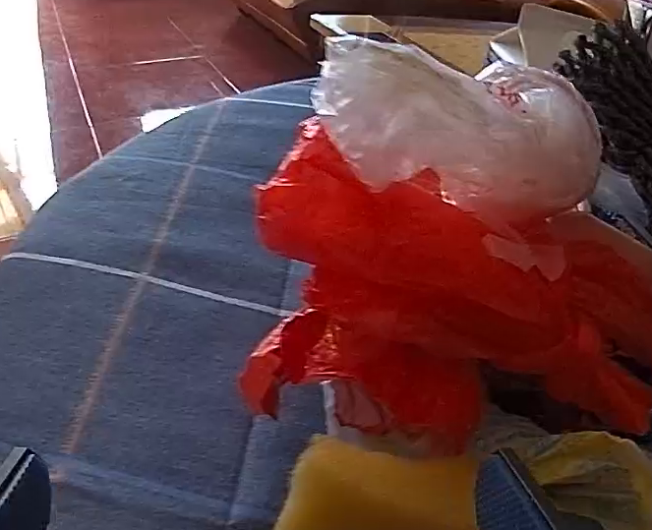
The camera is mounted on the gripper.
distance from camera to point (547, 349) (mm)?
152 millimetres

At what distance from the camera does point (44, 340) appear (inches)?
8.1 inches

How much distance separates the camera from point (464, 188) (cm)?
15.5 centimetres

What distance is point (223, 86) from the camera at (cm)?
201.0 centimetres

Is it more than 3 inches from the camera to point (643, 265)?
yes

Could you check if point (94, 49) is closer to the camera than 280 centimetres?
yes

